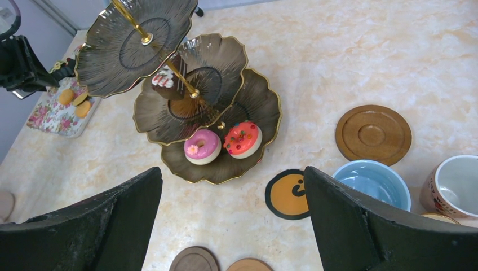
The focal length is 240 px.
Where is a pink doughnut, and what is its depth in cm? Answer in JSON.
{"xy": [203, 144], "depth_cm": 43.8}
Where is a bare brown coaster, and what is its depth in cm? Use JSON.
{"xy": [372, 130], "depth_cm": 39.6}
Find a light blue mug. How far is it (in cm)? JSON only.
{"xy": [366, 175], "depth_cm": 34.3}
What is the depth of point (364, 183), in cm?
35.3
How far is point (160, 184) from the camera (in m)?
0.144
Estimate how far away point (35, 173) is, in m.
0.599
